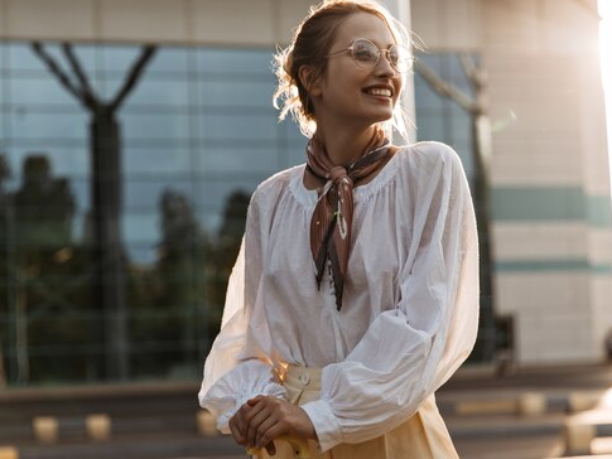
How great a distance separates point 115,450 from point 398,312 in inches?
558

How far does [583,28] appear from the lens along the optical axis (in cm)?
3854

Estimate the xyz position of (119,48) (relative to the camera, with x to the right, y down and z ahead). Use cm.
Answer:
(-518, -503, 3395)

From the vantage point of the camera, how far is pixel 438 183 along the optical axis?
2.36m

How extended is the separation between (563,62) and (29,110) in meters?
17.9

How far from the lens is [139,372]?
34.0m

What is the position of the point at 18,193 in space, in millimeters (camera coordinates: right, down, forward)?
(-7877, -985, 33409)

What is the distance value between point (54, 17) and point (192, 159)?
5437mm

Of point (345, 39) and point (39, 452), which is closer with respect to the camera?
point (345, 39)

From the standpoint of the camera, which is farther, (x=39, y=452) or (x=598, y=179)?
(x=598, y=179)

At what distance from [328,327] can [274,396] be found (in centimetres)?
20

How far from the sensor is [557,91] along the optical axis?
1631 inches

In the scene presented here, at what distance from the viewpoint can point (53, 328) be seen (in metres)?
33.2

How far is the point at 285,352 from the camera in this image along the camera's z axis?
2492mm

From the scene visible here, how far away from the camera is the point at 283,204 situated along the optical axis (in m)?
2.63

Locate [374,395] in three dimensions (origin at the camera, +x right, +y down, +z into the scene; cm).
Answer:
(12, 30, 218)

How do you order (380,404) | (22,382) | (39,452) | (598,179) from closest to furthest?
(380,404)
(39,452)
(22,382)
(598,179)

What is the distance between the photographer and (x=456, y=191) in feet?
7.75

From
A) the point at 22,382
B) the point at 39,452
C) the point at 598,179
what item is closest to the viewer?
the point at 39,452

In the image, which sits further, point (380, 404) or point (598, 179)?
point (598, 179)

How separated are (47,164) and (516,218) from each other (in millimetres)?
15895

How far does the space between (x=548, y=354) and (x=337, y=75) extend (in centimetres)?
4091

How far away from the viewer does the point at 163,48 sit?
34409 millimetres
